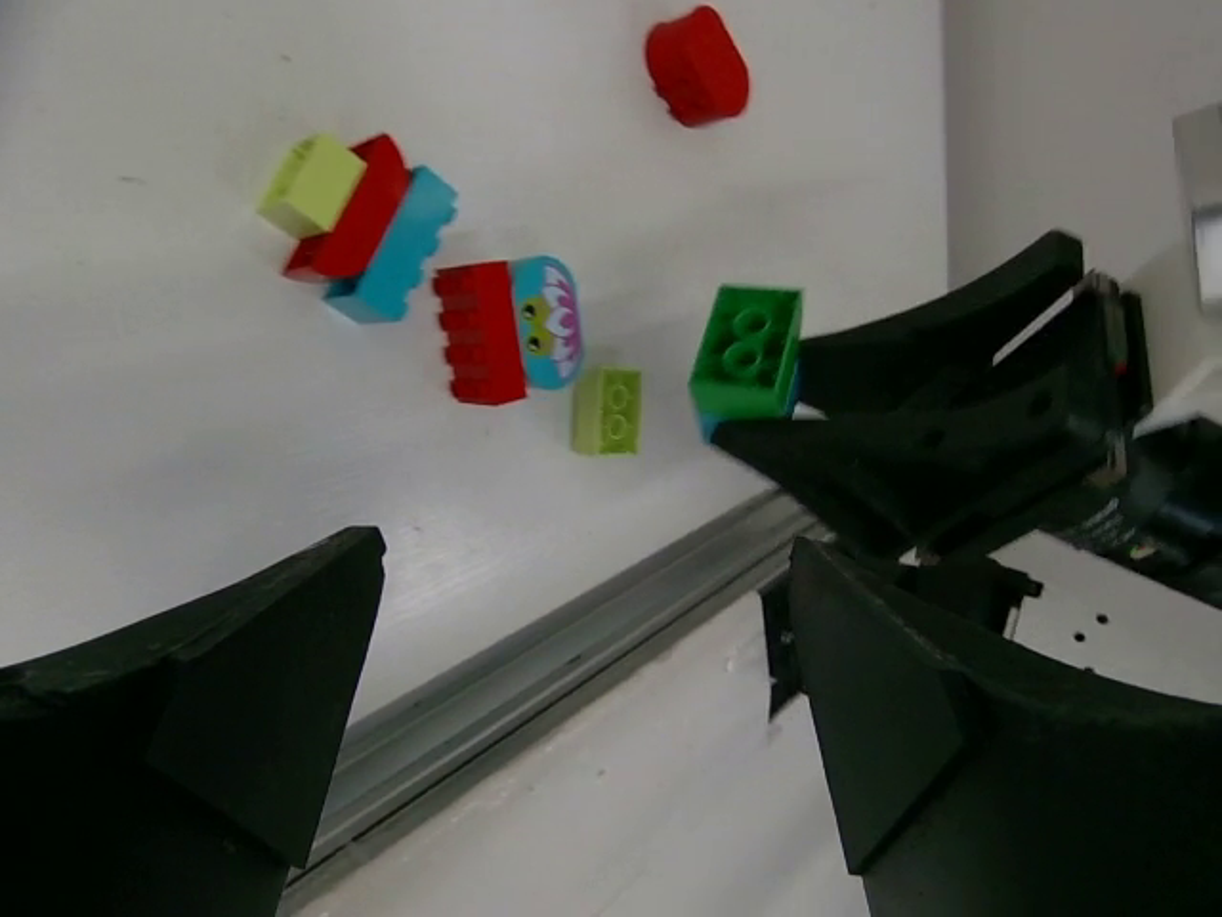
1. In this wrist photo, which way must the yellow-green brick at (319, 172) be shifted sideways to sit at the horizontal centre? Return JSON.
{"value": "right"}
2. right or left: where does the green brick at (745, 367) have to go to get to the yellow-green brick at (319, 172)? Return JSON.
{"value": "left"}
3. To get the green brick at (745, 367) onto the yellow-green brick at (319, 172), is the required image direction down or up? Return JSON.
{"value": "up"}
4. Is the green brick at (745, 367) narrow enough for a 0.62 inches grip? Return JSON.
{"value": false}
